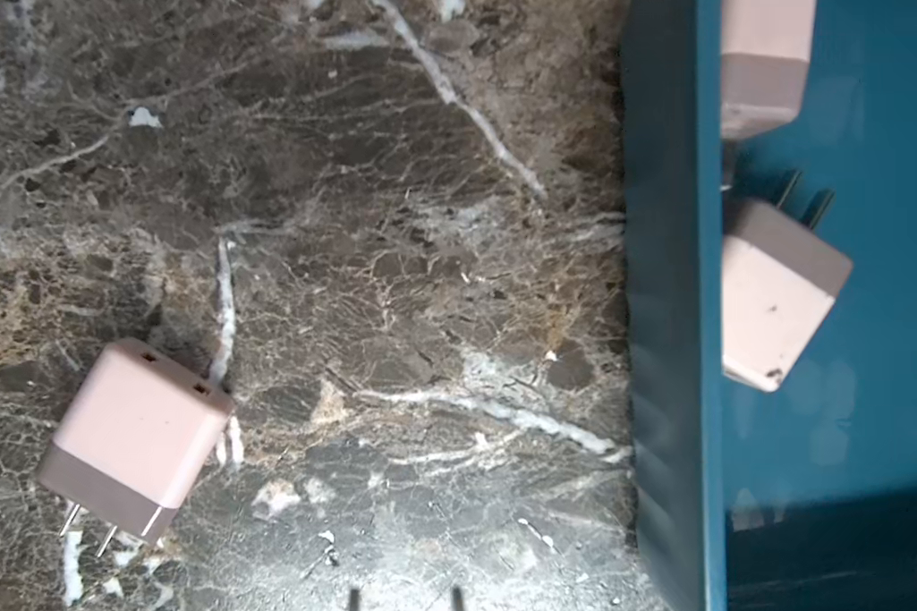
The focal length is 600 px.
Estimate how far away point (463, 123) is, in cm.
19.3
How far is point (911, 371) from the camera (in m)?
0.220
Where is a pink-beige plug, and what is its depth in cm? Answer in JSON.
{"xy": [141, 425], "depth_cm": 17.6}
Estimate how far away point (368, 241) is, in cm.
19.7
